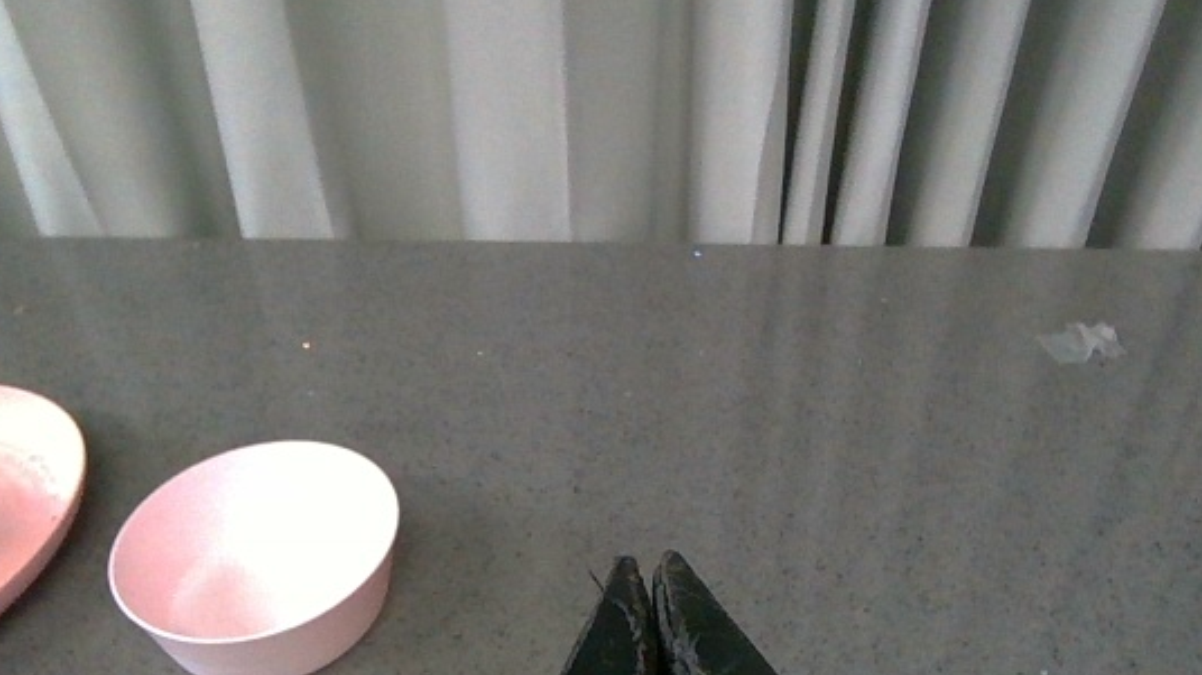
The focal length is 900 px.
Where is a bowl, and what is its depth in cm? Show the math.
Pixel: (259, 561)
Endpoints: (168, 654), (365, 457)
Span in the image = √((365 − 168)² + (654 − 457)²) = 279 px
Real span ≈ 12.0 cm
Depth = focal length × real span / span in the image = 900 × 12.0 / 279 = 38.7 cm
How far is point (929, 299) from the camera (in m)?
0.66
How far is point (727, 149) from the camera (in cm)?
68.1
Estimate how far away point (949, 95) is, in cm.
64.6
